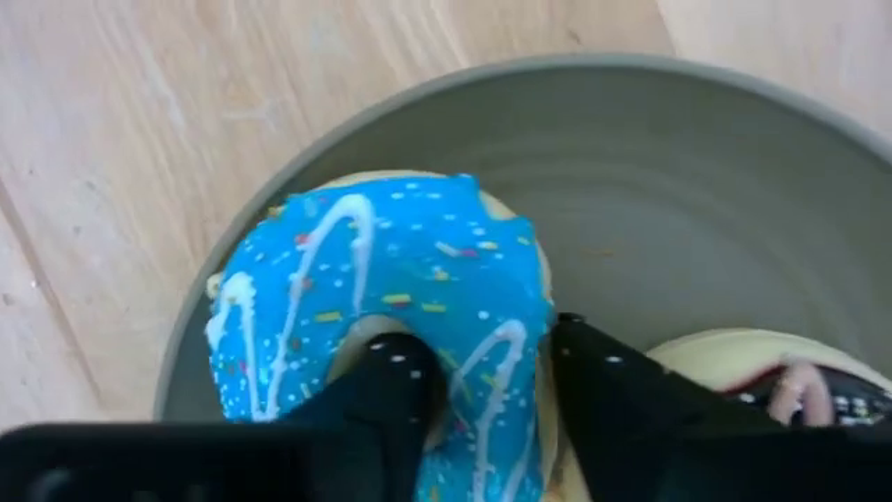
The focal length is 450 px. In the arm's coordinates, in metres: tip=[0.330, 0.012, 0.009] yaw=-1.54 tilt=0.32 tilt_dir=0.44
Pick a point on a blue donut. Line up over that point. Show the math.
Blue donut: at (388, 246)
Spot straight below the gripper: (491, 329)
Error right in the picture ≈ -0.020 m
Error up in the picture ≈ 0.021 m
Picture right, in the arm's axes = (cos(yaw), sin(yaw)) = (cos(-1.54), sin(-1.54)) = (0.031, -1.000)
Picture up, in the arm's axes = (-sin(yaw), cos(yaw)) = (1.000, 0.031)
Move = error right × picture right + error up × picture up = -0.020 × (0.031, -1.000) + 0.021 × (1.000, 0.031) = (0.020, 0.021) m
New position = tip + move = (0.330, 0.012) + (0.020, 0.021) = (0.350, 0.033) m
Length of the move = √(0.020² + 0.021²) = 0.029 m
Lined up already (within 0.02 m)? 0.029 ≥ 0.02, so no
